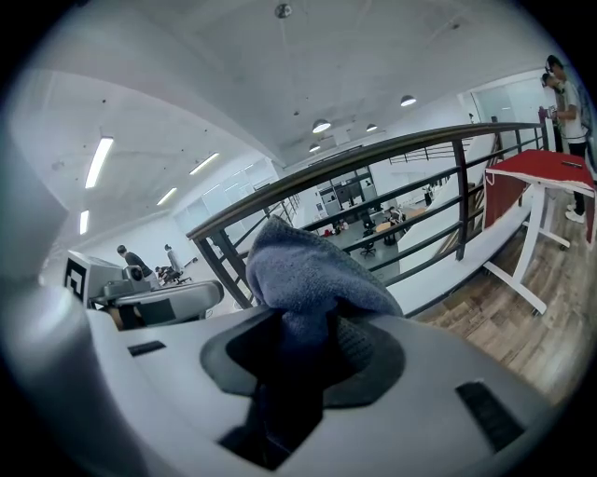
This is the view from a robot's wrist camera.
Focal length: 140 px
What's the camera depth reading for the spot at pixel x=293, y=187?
62.2 centimetres.
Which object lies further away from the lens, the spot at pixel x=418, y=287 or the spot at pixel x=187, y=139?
The spot at pixel x=187, y=139 is further.
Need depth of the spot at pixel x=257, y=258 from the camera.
The depth is 10.9 centimetres.
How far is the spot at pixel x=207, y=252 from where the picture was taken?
Looks like 78.8 centimetres.
